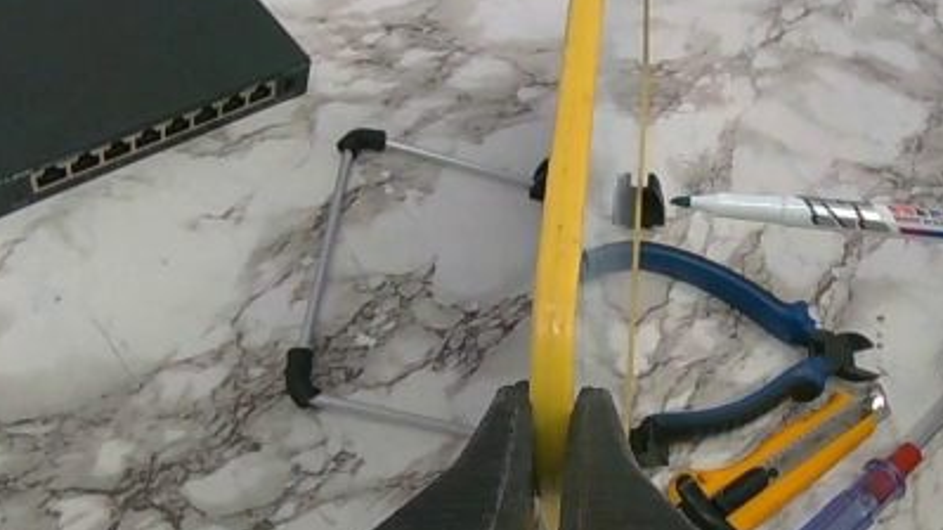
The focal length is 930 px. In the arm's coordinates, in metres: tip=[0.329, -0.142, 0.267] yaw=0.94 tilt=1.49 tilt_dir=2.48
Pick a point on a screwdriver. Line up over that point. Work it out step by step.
Screwdriver: pixel (854, 507)
Spot straight below the gripper: (559, 410)
Gap right in the picture ≈ 0.221 m
Gap up in the picture ≈ 0.101 m (as if seen from straight overhead; perspective puts the point's pixel below the landing spot)
Picture right, in the arm's axes = (cos(yaw), sin(yaw)) = (cos(0.94), sin(0.94)) = (0.590, 0.808)
Picture up, in the arm's axes = (-sin(yaw), cos(yaw)) = (-0.808, 0.590)
Move = gap right × picture right + gap up × picture up = 0.221 × (0.590, 0.808) + 0.101 × (-0.808, 0.590) = (0.049, 0.238) m
Goal = tip + move = (0.329, -0.142) + (0.049, 0.238) = (0.378, 0.096) m
Length of the move = √(0.049² + 0.238²) = 0.243 m
Lined up to begin with (within 0.02 m)? 0.243 ≥ 0.02, so no
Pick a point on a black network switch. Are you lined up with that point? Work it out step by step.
Black network switch: pixel (74, 69)
Spot straight below the gripper: (559, 410)
Gap right in the picture ≈ -0.164 m
Gap up in the picture ≈ 0.245 m
Picture right, in the arm's axes = (cos(yaw), sin(yaw)) = (cos(0.94), sin(0.94)) = (0.590, 0.808)
Picture up, in the arm's axes = (-sin(yaw), cos(yaw)) = (-0.808, 0.590)
Move = gap right × picture right + gap up × picture up = -0.164 × (0.590, 0.808) + 0.245 × (-0.808, 0.590) = (-0.295, 0.012) m
Goal = tip + move = (0.329, -0.142) + (-0.295, 0.012) = (0.034, -0.130) m
Length of the move = √((-0.295)² + 0.012²) = 0.295 m
Lined up (within 0.02 m)? 0.295 ≥ 0.02, so no
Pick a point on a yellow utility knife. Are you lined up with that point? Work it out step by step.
Yellow utility knife: pixel (783, 460)
Spot straight below the gripper: (559, 410)
Gap right in the picture ≈ 0.182 m
Gap up in the picture ≈ 0.118 m (as if seen from straight overhead; perspective puts the point's pixel below the landing spot)
Picture right, in the arm's axes = (cos(yaw), sin(yaw)) = (cos(0.94), sin(0.94)) = (0.590, 0.808)
Picture up, in the arm's axes = (-sin(yaw), cos(yaw)) = (-0.808, 0.590)
Move = gap right × picture right + gap up × picture up = 0.182 × (0.590, 0.808) + 0.118 × (-0.808, 0.590) = (0.012, 0.217) m
Goal = tip + move = (0.329, -0.142) + (0.012, 0.217) = (0.341, 0.075) m
Length of the move = √(0.012² + 0.217²) = 0.217 m
Lined up (within 0.02 m)? 0.217 ≥ 0.02, so no
